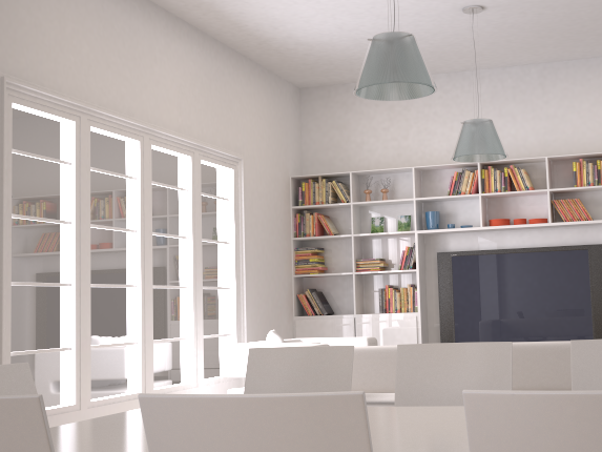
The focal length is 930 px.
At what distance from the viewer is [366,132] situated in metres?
9.94

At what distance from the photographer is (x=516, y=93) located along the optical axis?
9.38 meters

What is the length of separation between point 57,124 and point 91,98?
0.39 metres

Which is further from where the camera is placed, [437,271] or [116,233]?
[437,271]

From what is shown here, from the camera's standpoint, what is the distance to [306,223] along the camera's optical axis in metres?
9.77

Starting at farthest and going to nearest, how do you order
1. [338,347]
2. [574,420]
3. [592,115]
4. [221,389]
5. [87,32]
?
[592,115] → [221,389] → [87,32] → [338,347] → [574,420]

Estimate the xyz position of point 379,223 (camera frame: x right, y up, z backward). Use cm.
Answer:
(82, 3, -970)

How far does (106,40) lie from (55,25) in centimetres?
59

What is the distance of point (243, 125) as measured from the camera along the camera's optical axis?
879cm

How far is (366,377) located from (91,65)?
2.90m

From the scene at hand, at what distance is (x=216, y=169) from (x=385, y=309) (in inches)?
91.9

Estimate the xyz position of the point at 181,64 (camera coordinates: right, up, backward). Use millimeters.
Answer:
(-973, 1320, -7726)

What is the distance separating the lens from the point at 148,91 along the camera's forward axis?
7.22 m

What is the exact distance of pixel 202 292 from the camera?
309 inches

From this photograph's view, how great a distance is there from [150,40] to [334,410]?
5.94 metres

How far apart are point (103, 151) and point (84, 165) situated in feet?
1.10

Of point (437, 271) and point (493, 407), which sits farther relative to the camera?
point (437, 271)

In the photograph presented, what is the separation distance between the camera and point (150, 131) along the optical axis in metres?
7.18

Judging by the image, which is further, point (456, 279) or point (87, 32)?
point (456, 279)

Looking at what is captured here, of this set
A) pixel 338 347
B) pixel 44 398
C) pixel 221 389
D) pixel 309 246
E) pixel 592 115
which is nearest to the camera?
pixel 338 347

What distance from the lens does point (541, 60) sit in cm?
919

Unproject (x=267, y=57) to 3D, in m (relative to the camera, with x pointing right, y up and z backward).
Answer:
(-0.32, 1.62, -8.97)

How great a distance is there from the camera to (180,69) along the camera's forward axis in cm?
770
